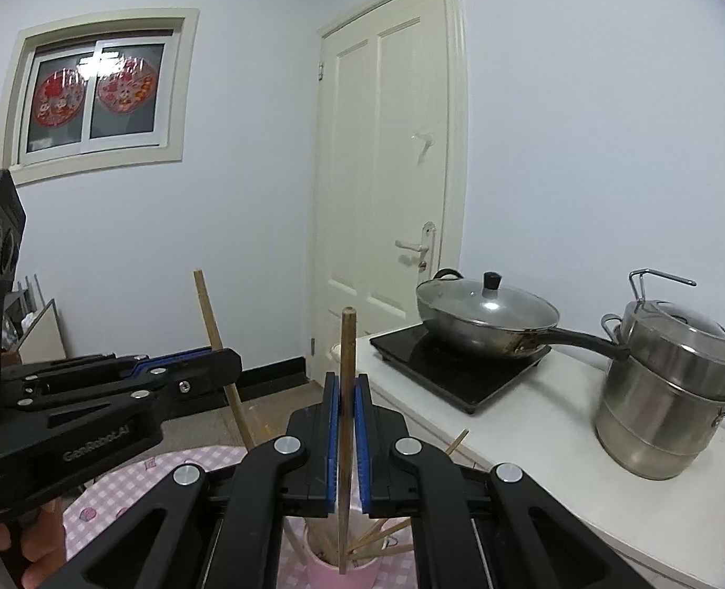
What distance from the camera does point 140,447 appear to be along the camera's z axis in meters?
0.078

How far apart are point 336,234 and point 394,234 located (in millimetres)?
399

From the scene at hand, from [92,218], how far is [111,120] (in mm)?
495

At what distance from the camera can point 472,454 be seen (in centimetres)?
42.1

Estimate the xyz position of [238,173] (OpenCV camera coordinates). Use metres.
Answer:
(-0.597, -0.596, 1.429)

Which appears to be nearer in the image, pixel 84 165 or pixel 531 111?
pixel 531 111

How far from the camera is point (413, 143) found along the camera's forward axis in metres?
1.047

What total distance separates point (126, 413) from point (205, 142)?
62.26 inches

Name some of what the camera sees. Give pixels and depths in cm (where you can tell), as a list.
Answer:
- window [98,97]
- steel steamer pot [671,396]
- cream door [387,170]: 117.4 cm
- darker wooden chopstick [346,381]
- white counter [582,465]: 36.2 cm
- black induction hob [450,370]: 57.2 cm

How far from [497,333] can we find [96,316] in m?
1.636

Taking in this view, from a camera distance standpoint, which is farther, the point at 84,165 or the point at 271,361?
the point at 271,361

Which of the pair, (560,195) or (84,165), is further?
(84,165)

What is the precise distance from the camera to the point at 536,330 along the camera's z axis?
508 millimetres

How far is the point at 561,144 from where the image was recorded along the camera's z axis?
648 mm

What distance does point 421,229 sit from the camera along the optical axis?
109.1cm

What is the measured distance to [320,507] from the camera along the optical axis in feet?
0.214

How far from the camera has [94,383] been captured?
0.366 feet

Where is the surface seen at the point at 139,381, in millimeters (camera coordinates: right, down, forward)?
(-85, 33, 101)
